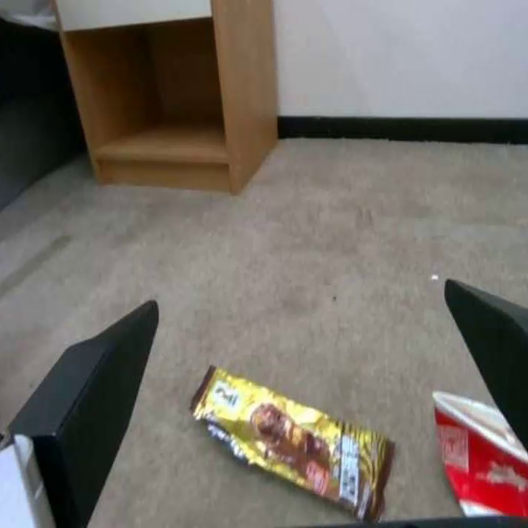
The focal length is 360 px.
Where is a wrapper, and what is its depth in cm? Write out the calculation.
Pixel: (292, 441)
Endpoints: (197, 389), (384, 484)
Span in the image = √((384 - 197)² + (484 - 389)²) = 210 px
Real span ≈ 20.2 cm
Distance = focal length · real span / span in the image = 360 · 20.2 / 210 = 34.6 cm
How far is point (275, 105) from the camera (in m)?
1.001
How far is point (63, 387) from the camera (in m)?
0.085
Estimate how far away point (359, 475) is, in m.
0.323
